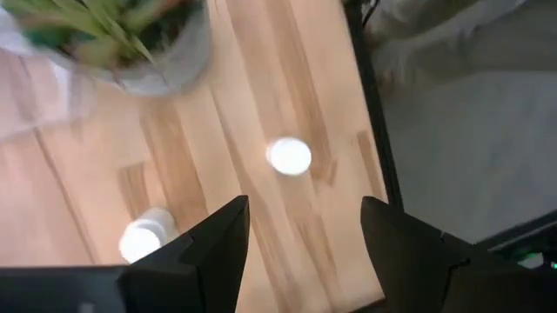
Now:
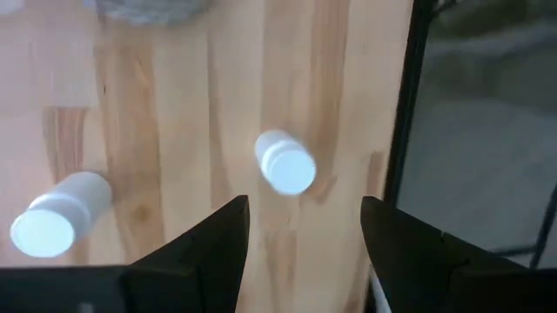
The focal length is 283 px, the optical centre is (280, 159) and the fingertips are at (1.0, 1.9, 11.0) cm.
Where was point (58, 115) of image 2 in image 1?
[127, 173]
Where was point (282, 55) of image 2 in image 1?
[264, 85]
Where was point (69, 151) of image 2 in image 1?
[138, 196]
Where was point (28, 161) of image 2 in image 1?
[110, 210]
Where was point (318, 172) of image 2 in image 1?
[321, 161]
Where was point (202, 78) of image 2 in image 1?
[214, 119]
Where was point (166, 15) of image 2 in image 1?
[179, 85]
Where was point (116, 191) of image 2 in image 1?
[176, 217]
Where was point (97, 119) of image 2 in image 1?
[151, 168]
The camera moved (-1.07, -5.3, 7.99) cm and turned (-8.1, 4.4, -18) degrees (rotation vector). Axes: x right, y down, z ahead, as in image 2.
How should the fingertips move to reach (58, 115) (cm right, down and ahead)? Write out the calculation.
Match in image 1: (127, 173)
Lens distortion: small
Corrected for the turn = (127, 173) rotated by (8.1, -4.4, 18) degrees = (105, 79)
Disparity in x = 105 - 58 = 47 px
Pixels from centre = 105 - 280 = -175 px
Depth = (focal length * move right - pixels from centre * move ahead) / disparity = (283 * (-1.07) - (-175) * 7.99) / 47 = (-302.81 - (-1398.25)) / 47 = 1095.44 / 47 = 23.3 cm
Right of the camera: about -18.5 cm
Down from the camera: about -3.7 cm
Offset = (right, down, depth) - fingertips = (-18.5, -3.7, 23.3) - (1.0, 1.9, 11.0) = (-19.5, -5.6, 12.3) cm
Between the fingers? no
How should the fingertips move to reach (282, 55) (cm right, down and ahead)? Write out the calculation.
Match in image 1: (264, 85)
Lens distortion: small
Corrected for the turn = (264, 85) rotated by (8.1, -4.4, 18) degrees = (273, 36)
Disparity in y = 36 - 55 = -19 px
Pixels from centre = 36 - 159 = -123 px
Depth = (focal length * move down - pixels from centre * move ahead) / disparity = (283 * (-5.3) - (-123) * 7.99) / (-19) = (-1499.9 - (-982.77)) / (-19) = -517.13 / (-19) = 27.2 cm
Right of the camera = (x - centre x) * depth / focal length = (282 - 280) * 27.2 / 283 = 0.2 cm
Down from the camera = (y - centre y) * depth / focal length = (55 - 159) * 27.2 / 283 = -10.0 cm
Offset = (right, down, depth) - fingertips = (0.2, -10.0, 27.2) - (1.0, 1.9, 11.0) = (-0.8, -11.9, 16.2) cm
Between the fingers? no
